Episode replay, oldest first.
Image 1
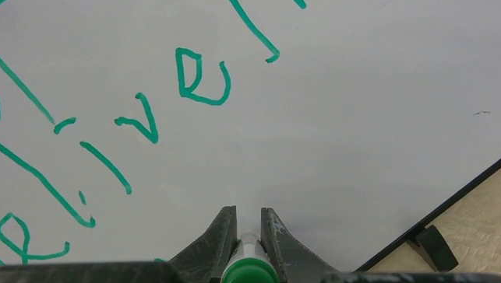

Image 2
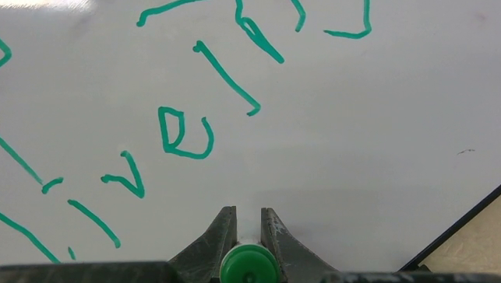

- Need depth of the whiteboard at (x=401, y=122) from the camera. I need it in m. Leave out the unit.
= 0.166
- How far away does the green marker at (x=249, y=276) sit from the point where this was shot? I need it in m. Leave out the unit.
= 0.079
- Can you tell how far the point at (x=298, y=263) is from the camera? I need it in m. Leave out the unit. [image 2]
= 0.087
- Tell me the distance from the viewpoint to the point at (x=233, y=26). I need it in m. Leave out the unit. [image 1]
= 0.147
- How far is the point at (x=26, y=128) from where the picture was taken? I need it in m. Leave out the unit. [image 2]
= 0.143
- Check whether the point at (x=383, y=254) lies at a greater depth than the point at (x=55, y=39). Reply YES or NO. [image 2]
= YES
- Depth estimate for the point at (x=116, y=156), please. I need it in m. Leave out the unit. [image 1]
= 0.155
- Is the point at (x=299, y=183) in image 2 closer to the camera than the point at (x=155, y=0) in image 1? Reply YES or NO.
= NO
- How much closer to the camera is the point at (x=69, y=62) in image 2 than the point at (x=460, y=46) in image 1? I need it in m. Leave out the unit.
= 0.024
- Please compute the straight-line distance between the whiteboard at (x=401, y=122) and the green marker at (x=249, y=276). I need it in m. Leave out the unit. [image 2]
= 0.122
